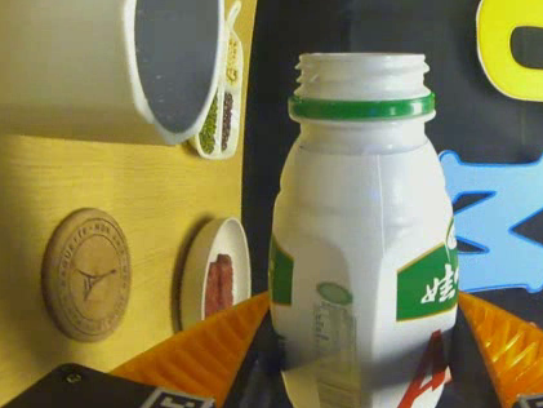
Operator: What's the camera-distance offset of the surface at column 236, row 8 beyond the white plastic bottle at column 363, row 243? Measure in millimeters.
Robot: 416 millimeters
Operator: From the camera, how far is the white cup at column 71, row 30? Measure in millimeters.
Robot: 83 millimeters
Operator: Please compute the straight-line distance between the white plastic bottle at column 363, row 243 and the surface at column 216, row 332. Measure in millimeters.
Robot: 60 millimeters
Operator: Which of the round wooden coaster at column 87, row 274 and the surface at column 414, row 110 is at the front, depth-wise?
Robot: The surface at column 414, row 110
